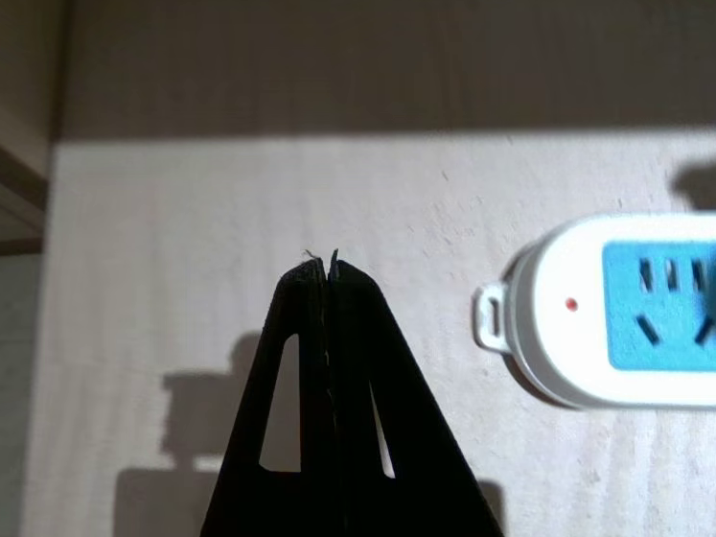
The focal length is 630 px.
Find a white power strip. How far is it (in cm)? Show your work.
Pixel: (691, 311)
Edge pixels: (675, 409), (679, 213)
Apparent span = sqrt((679 - 675)**2 + (409 - 213)**2) = 196 px
Actual span ~ 5.5 cm
Distance from the camera = focal length * actual span / apparent span = 630 * 5.5 / 196 = 17.7 cm
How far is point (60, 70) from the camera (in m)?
0.233
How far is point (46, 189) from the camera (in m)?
0.228
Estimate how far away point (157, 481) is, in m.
0.201
